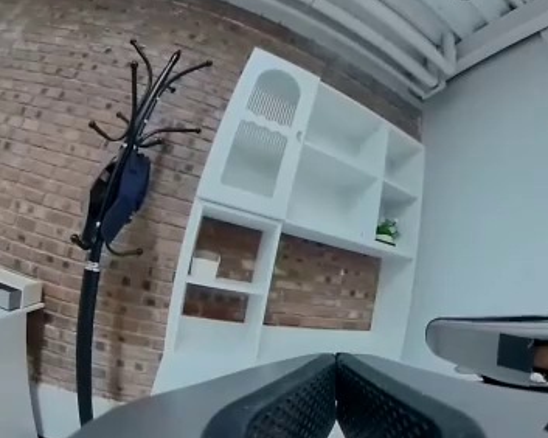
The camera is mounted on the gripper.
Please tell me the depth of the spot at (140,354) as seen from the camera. About 91.4 cm
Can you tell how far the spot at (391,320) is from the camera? About 104.0 cm
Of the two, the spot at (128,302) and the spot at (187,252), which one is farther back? The spot at (128,302)
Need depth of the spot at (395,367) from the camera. About 7.6 cm
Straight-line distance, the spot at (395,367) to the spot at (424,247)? About 151.4 cm
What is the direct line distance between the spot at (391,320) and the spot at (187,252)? About 100.6 cm
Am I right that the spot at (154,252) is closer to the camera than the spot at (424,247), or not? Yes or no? Yes
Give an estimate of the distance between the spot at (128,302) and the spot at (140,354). About 23.4 cm
